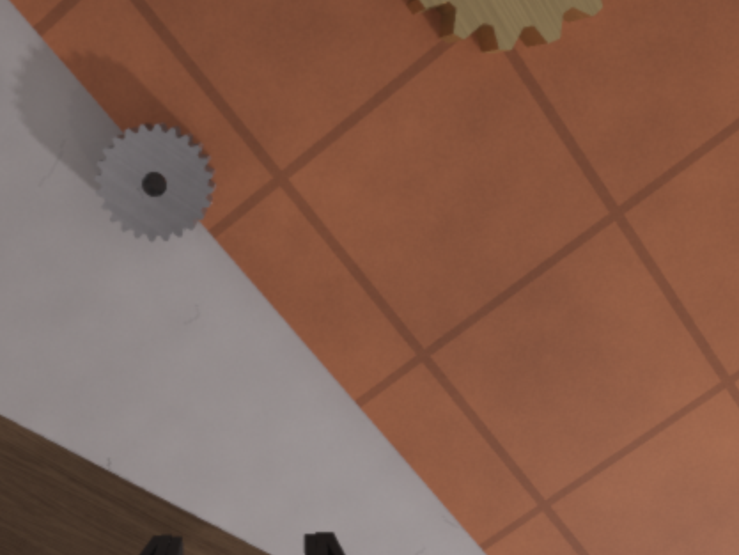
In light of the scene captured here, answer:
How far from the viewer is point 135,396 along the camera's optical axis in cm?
16.0

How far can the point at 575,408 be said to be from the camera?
0.18m

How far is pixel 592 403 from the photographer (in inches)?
7.07

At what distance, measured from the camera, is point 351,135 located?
150 millimetres

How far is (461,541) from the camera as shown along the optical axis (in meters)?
0.19

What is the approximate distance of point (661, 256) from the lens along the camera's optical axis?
17.1 centimetres

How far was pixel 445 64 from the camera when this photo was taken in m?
0.15

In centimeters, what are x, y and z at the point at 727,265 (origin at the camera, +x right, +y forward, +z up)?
(8.8, 17.4, 0.3)

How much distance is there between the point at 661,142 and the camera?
0.16m

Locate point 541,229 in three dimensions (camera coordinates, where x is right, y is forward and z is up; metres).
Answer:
(0.041, 0.164, 0.012)

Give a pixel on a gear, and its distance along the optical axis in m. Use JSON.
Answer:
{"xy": [137, 190], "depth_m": 0.136}
